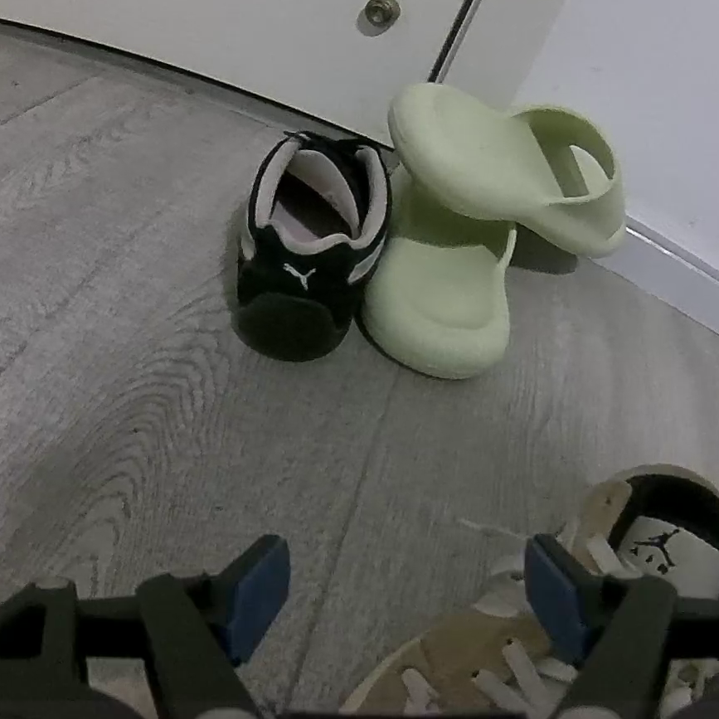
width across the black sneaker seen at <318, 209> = 3.2 inches
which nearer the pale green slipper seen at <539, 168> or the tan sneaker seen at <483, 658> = the tan sneaker
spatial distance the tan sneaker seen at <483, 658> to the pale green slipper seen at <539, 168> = 15.6 inches
